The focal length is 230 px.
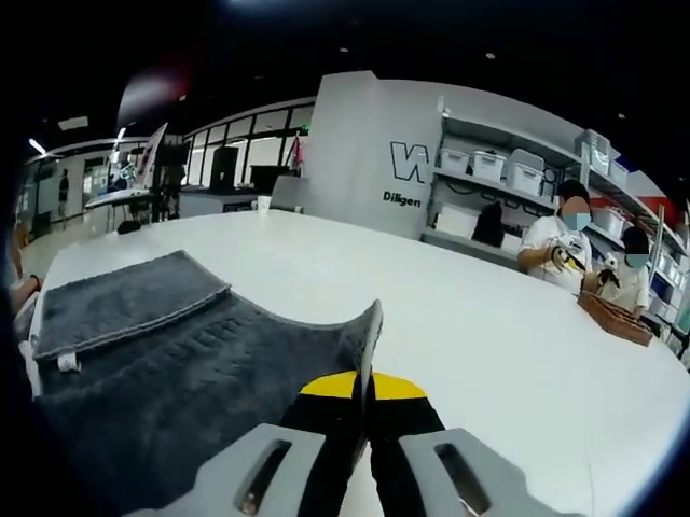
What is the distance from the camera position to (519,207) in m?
2.17

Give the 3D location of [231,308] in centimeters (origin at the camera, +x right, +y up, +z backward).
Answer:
(-14.9, -5.0, -24.3)

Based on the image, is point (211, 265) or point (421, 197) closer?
point (211, 265)

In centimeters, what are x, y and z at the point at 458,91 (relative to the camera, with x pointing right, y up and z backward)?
(143.7, 244.1, -217.8)

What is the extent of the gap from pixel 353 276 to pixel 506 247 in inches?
93.00

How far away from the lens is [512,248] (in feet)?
6.78

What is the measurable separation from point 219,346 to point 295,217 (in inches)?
38.43

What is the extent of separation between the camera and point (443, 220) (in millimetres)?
2276

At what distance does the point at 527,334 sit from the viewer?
0.30 meters

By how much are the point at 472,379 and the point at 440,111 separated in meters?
2.53

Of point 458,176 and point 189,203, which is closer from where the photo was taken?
point 458,176

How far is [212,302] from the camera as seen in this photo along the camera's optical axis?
0.787 feet

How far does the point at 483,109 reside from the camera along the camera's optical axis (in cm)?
212.6

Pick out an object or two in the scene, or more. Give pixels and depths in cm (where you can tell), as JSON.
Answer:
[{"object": "white table", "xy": [485, 323], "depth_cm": 32.3}, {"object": "dark grey towel", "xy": [162, 355]}]

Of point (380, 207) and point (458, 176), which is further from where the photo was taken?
point (380, 207)

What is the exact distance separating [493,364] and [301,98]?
485.8 centimetres

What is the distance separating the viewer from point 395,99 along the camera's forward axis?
2574 millimetres

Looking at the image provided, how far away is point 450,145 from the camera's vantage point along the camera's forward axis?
7.659ft
